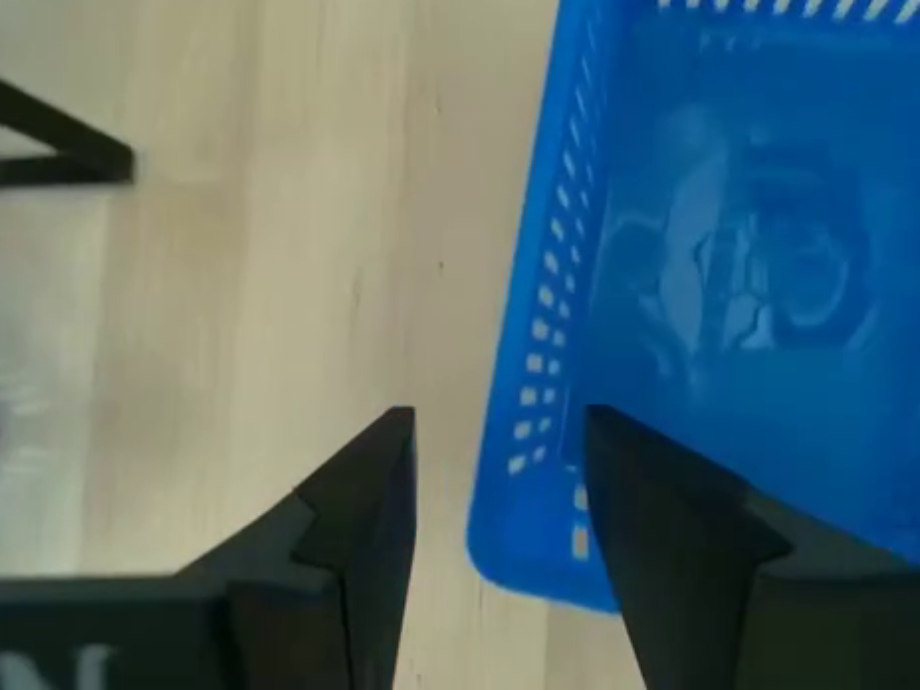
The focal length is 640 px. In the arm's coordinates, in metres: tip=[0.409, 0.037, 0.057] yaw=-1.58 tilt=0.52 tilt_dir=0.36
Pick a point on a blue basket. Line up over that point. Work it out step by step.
Blue basket: at (798, 290)
Where the gripper would land: (533, 429)
Offset right in the picture ~ 0.069 m
Offset up in the picture ~ 0.036 m
Picture right, in the arm's axes = (cos(yaw), sin(yaw)) = (cos(-1.58), sin(-1.58)) = (-0.009, -1.000)
Picture up, in the arm's axes = (-sin(yaw), cos(yaw)) = (1.000, -0.009)
Move = offset right * picture right + offset up * picture up = 0.069 * (-0.009, -1.000) + 0.036 * (1.000, -0.009) = (0.035, -0.069) m
New position = tip + move = (0.409, 0.037) + (0.035, -0.069) = (0.444, -0.032) m
Length of the move = sqrt(0.035**2 + (-0.069)**2) = 0.077 m
Lined up before the move (within 0.02 m)? 0.077 >= 0.02, so no
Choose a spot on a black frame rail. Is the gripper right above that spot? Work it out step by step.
Black frame rail: at (94, 161)
Where the gripper would land: (533, 429)
Offset right in the picture ~ -0.123 m
Offset up in the picture ~ 0.075 m
Picture right, in the arm's axes = (cos(yaw), sin(yaw)) = (cos(-1.58), sin(-1.58)) = (-0.009, -1.000)
Picture up, in the arm's axes = (-sin(yaw), cos(yaw)) = (1.000, -0.009)
Move = offset right * picture right + offset up * picture up = -0.123 * (-0.009, -1.000) + 0.075 * (1.000, -0.009) = (0.076, 0.122) m
New position = tip + move = (0.409, 0.037) + (0.076, 0.122) = (0.485, 0.159) m
Length of the move = sqrt(0.076**2 + 0.122**2) = 0.144 m
Lined up (within 0.02 m)? 0.144 >= 0.02, so no
